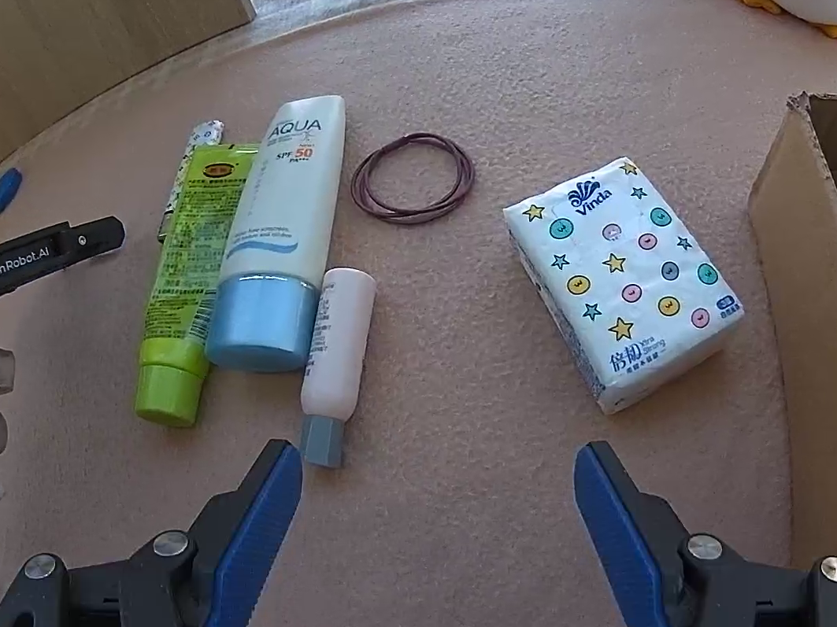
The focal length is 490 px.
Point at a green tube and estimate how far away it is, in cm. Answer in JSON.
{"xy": [181, 298], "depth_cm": 19.8}
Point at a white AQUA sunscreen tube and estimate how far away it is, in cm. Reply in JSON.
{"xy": [282, 227], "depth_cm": 18.1}
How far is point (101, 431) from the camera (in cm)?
19.9
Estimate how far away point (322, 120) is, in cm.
21.3
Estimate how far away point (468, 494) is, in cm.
15.5
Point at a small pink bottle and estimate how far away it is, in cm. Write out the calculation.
Pixel: (335, 370)
Opposite edges: (317, 465), (352, 269)
Span in the image = √((352 − 317)² + (465 − 269)²) = 199 px
True span ≈ 7.1 cm
Depth = focal length × true span / span in the image = 490 × 7.1 / 199 = 17.5 cm
